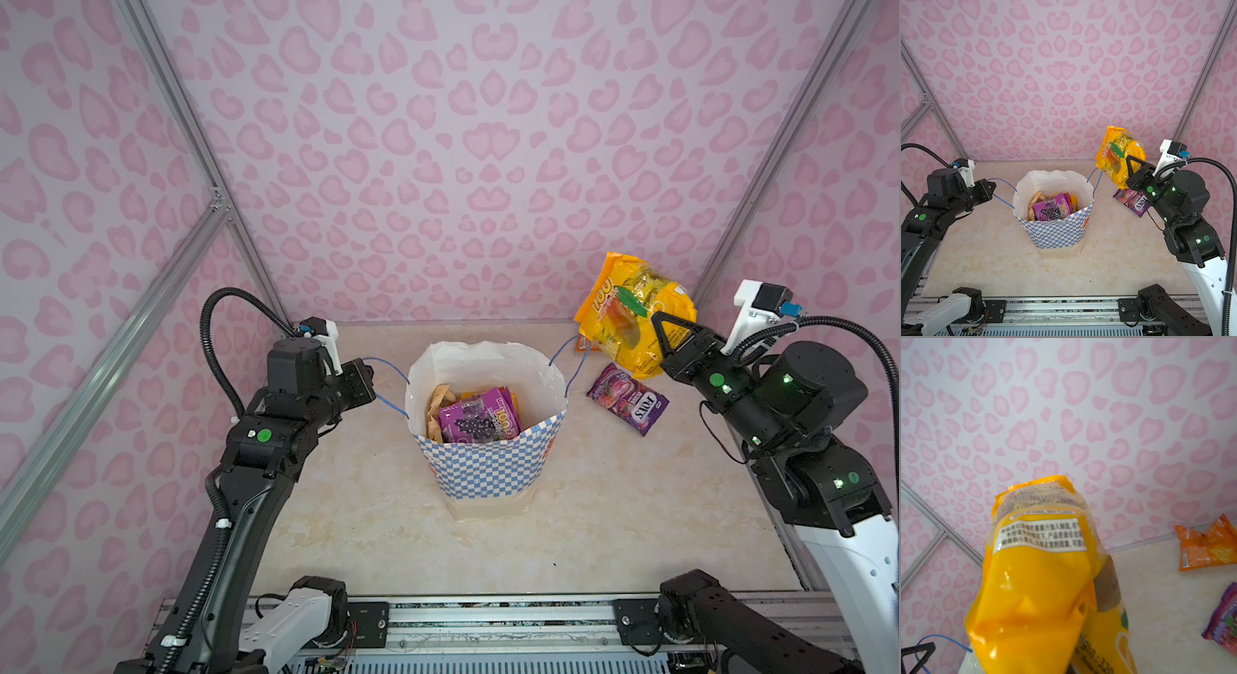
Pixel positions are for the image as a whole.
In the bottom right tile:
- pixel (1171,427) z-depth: 523 millimeters.
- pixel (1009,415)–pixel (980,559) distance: 730 millimeters.
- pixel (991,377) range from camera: 484 millimeters.
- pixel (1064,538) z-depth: 70 millimeters.
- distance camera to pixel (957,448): 610 millimeters.
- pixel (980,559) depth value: 941 millimeters.
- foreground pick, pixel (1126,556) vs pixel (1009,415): Pixel (1009,415).
